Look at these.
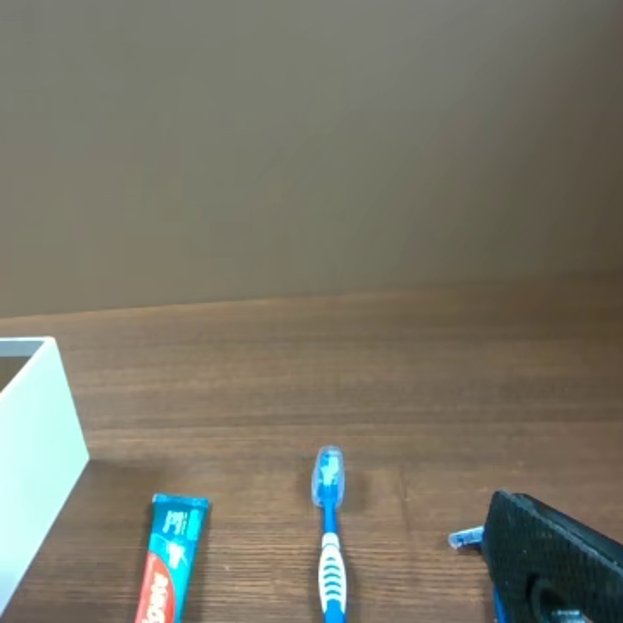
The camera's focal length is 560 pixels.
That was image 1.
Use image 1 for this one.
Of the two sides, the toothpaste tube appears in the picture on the left.
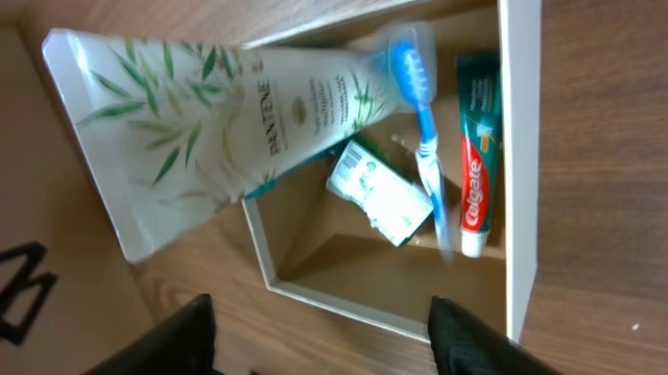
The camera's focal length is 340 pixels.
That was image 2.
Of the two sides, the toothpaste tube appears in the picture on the right.
